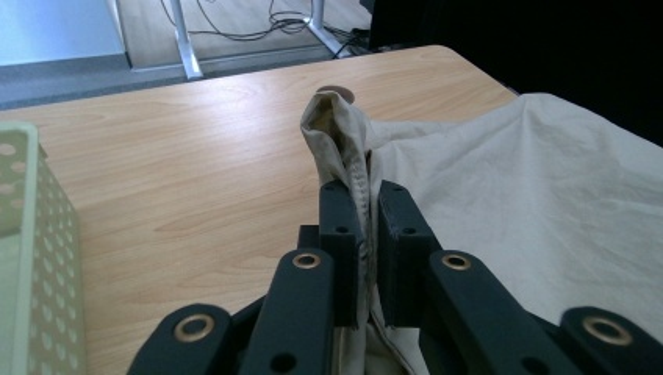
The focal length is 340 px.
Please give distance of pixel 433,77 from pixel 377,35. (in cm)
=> 108.3 cm
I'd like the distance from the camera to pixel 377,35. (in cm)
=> 144.8 cm
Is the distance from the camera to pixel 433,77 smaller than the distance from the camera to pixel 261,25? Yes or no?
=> yes
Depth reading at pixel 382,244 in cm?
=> 8.9 cm
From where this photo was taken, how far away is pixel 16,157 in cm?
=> 22.9 cm
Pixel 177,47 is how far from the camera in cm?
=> 173.4 cm
